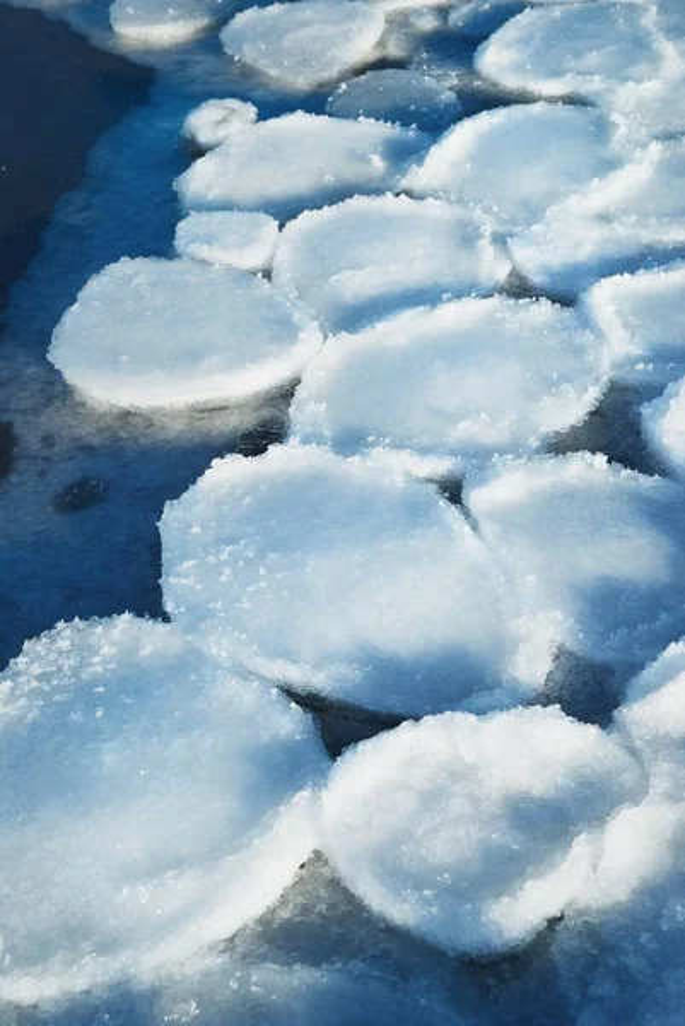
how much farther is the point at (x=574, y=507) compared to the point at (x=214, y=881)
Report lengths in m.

Around 0.42 m deeper.

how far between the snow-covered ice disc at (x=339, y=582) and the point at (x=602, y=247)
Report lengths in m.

Just about 0.95 m.

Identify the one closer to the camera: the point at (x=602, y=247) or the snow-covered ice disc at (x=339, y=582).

The snow-covered ice disc at (x=339, y=582), by the look of it.

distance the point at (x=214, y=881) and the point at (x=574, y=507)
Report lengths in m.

Best guess: 0.79 m.

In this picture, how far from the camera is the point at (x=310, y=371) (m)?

The camera is 2.61 m from the point at (x=310, y=371).

